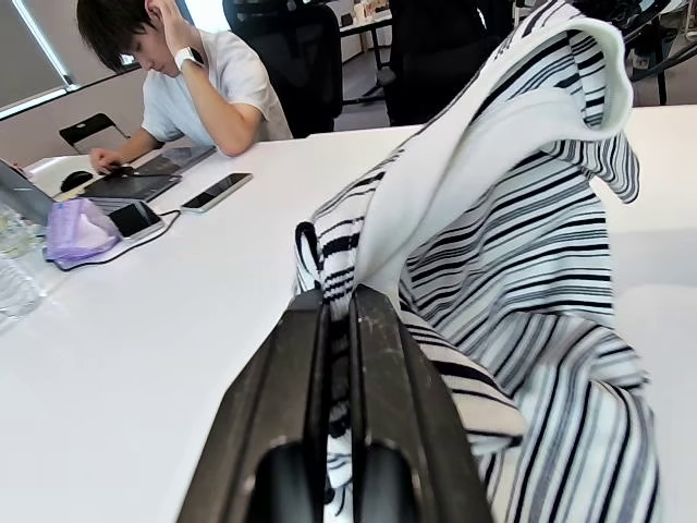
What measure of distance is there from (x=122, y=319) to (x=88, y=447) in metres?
0.180

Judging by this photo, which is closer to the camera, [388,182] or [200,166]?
[388,182]

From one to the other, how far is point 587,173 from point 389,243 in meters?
0.140

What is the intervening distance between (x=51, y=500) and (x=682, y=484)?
1.442 ft

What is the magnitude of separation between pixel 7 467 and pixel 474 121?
463mm

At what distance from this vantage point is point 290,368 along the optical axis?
6.2 centimetres

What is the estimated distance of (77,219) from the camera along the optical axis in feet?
1.839

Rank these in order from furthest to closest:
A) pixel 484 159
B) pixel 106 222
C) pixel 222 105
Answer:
pixel 222 105 → pixel 106 222 → pixel 484 159

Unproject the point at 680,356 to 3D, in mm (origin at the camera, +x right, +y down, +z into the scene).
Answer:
(232, 55, 231)

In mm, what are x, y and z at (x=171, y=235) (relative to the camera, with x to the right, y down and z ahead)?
(-322, -78, 590)

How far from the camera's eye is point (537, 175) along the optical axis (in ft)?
0.551

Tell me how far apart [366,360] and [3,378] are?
55.0 centimetres

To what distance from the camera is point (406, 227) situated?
9.7cm

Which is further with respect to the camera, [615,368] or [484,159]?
[615,368]

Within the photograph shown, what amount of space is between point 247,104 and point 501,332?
938mm

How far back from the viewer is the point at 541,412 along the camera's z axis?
0.194 meters

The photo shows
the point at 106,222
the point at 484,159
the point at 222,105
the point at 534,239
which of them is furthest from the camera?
the point at 222,105

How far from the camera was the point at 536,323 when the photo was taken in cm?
21.1

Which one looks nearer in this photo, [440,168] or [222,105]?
[440,168]

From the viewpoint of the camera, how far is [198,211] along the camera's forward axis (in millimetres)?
640

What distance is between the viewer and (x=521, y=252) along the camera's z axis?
0.635 ft

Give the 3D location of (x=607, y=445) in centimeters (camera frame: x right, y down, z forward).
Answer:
(13.7, 8.9, 17.6)

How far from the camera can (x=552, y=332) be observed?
0.210 metres
